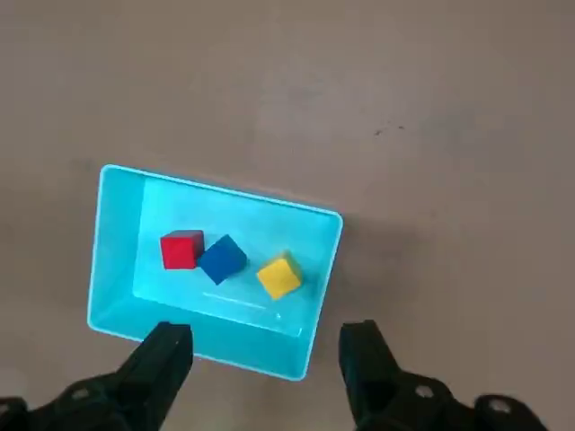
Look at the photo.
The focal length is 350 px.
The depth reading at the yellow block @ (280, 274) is 19.5 in.
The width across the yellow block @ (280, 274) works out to 2.3 in.
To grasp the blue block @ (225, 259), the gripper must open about 2.4 in.
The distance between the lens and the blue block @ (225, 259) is 19.9 in.
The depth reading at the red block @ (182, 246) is 19.9 in.
